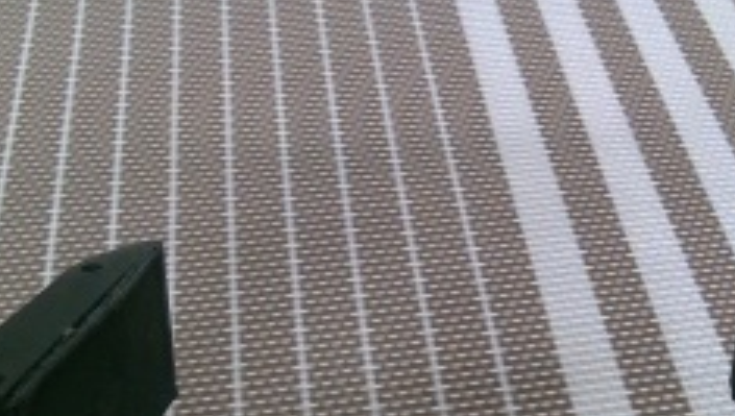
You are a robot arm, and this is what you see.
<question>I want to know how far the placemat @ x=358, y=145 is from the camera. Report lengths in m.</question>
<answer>~0.161m</answer>
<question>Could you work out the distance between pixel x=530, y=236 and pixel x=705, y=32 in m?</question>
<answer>~0.086m</answer>
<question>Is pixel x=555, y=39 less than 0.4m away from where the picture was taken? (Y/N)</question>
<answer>Y</answer>
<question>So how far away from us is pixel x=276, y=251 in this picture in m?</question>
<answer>~0.146m</answer>
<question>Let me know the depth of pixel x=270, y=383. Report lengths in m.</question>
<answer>~0.130m</answer>
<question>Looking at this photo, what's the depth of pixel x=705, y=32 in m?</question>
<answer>~0.183m</answer>
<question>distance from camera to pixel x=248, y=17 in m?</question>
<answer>~0.185m</answer>
